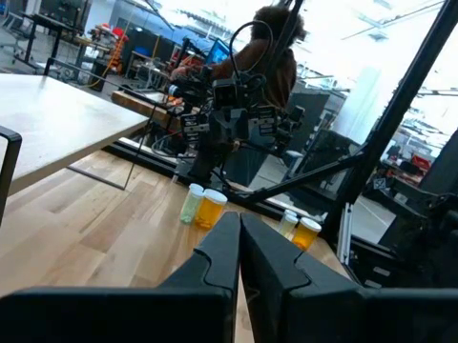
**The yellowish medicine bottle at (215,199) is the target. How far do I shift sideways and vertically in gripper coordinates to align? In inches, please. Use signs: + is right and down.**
-0.5, 6.9

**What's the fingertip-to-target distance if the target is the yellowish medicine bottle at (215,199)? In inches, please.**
17.5

